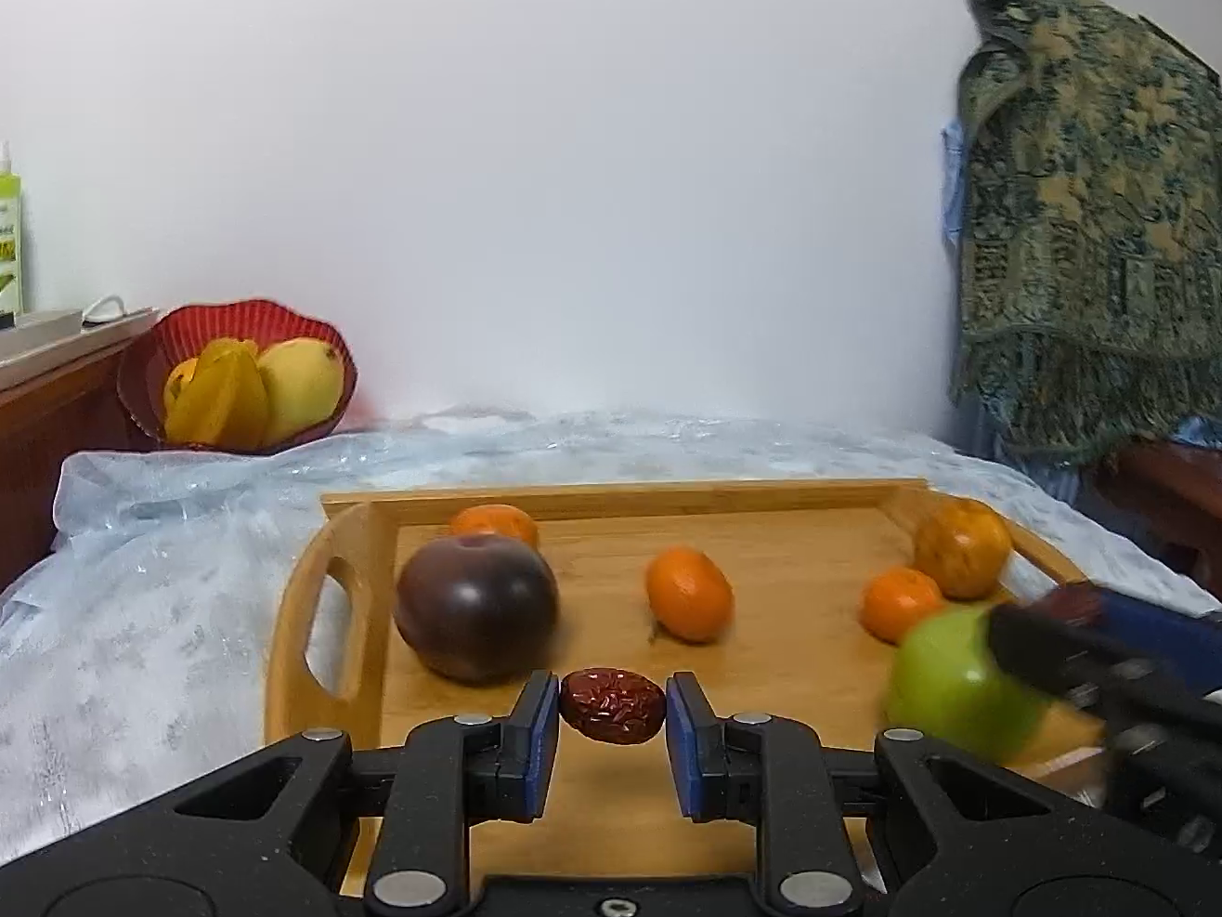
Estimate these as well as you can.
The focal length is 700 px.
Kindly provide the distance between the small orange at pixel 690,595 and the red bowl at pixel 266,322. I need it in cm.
Roughly 51.7 cm in a straight line.

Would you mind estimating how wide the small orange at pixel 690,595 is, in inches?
1.6 in or so.

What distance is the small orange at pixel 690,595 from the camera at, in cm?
It's about 26.8 cm away.

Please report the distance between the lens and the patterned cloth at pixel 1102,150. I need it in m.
About 0.616 m from the camera.

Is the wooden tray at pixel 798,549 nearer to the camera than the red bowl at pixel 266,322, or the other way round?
The wooden tray is closer to the camera.

